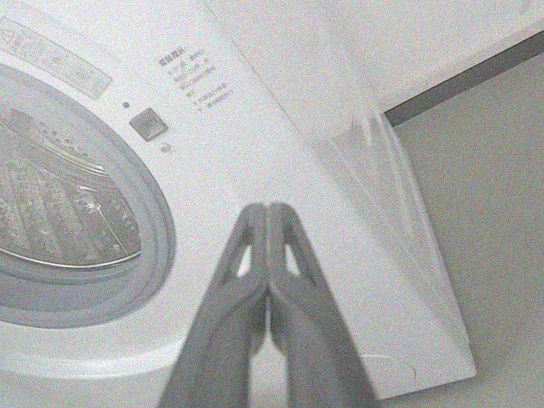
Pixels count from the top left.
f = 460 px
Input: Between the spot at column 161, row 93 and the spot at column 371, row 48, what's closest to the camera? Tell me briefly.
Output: Should be the spot at column 161, row 93.
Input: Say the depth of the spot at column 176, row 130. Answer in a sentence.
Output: I'd estimate 354 mm.
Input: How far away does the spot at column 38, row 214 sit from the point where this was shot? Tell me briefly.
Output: Approximately 740 mm.
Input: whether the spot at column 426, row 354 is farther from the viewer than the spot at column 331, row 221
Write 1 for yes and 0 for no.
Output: 1
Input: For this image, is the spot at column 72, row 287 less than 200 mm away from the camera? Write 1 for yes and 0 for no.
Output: 0
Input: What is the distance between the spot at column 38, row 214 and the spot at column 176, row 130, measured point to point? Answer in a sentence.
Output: It comes to 499 mm.
